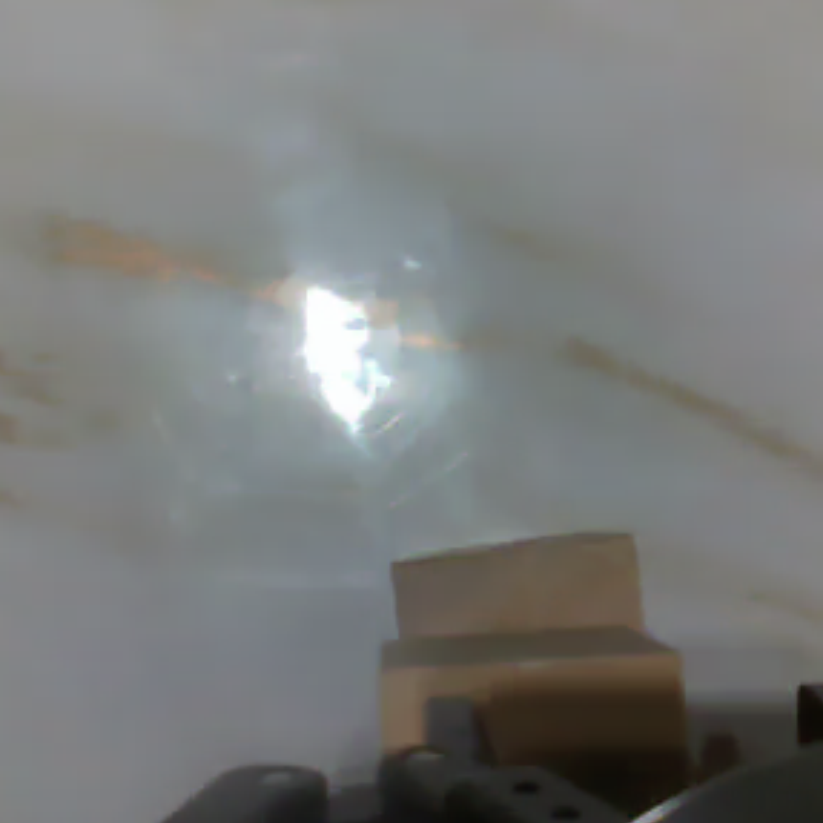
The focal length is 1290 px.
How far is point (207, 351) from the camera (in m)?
0.37
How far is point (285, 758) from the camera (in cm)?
36.0
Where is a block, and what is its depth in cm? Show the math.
Pixel: (560, 580)
Edge pixels: (397, 590), (637, 579)
Apparent span = sqrt((637 - 397)^2 + (590 - 579)^2) = 240 px
Physical span ≈ 5.6 cm
Depth = focal length * physical span / apparent span = 1290 * 5.6 / 240 = 30.1 cm
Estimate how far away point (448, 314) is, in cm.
36.8
